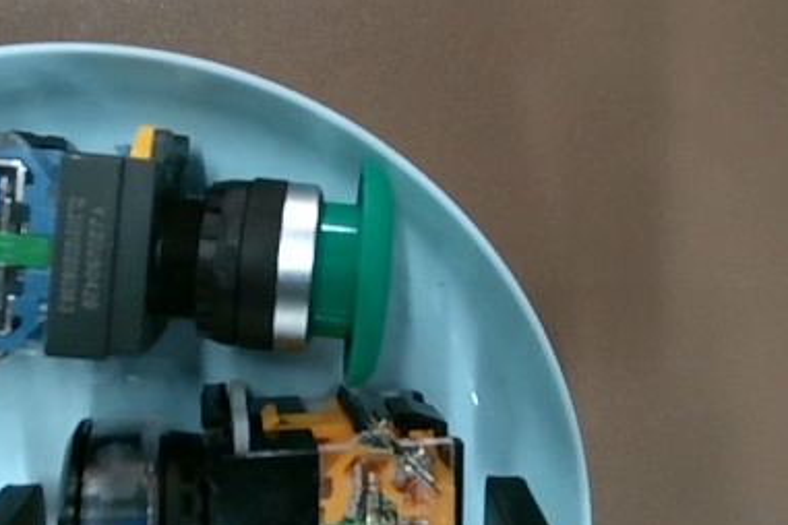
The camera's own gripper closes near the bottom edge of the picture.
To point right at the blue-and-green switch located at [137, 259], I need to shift 1.8 cm to the left and 5.6 cm up.
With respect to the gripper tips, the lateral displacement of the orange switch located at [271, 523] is 0.3 cm to the right.
